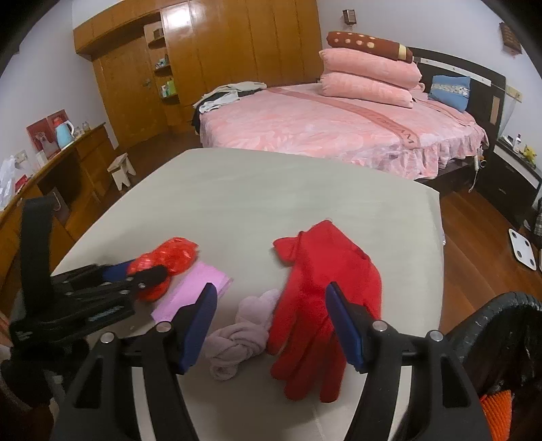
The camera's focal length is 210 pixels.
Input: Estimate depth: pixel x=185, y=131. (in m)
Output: around 2.669m
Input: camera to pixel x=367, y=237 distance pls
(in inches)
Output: around 8.7in
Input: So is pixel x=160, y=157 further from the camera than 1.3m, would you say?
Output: yes
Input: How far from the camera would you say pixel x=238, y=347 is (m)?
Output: around 0.130m
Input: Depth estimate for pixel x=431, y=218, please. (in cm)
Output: around 23.2cm
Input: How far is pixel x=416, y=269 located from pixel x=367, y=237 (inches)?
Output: around 2.7in
